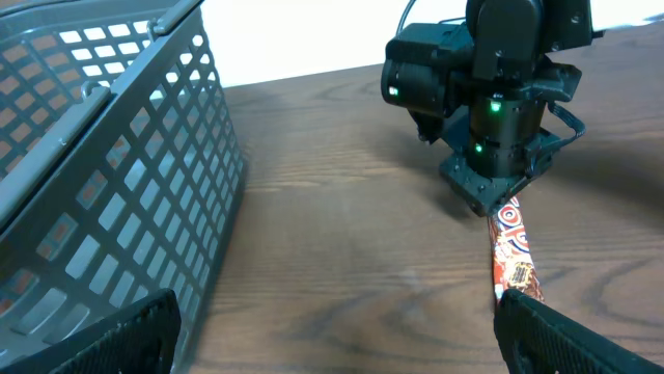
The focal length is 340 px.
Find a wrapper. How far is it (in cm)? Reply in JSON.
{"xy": [515, 275], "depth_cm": 35.0}
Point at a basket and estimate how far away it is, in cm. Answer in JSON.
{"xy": [122, 167], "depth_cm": 24.1}
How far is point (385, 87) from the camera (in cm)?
29.9
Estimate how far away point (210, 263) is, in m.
0.39
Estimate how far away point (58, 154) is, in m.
0.17
